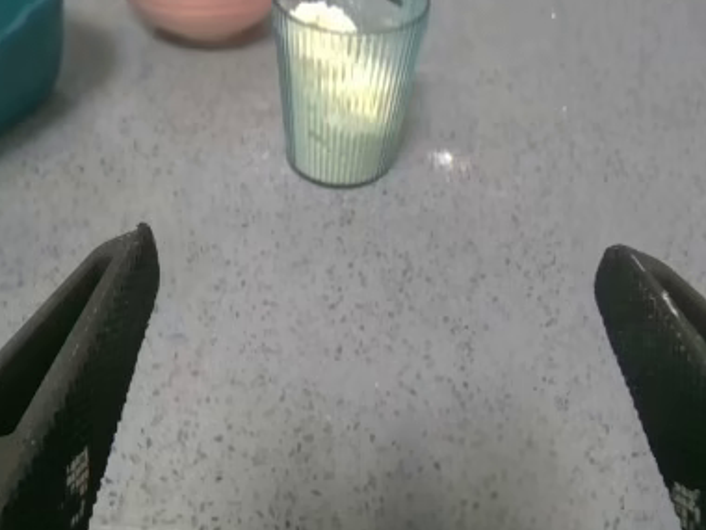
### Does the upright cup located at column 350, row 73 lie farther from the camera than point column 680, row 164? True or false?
false

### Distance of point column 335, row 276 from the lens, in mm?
about 338 mm

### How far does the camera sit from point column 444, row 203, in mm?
about 382 mm

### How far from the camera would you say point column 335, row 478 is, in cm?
about 26.3 cm

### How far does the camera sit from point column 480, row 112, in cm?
about 44.8 cm

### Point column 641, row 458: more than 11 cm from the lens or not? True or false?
true

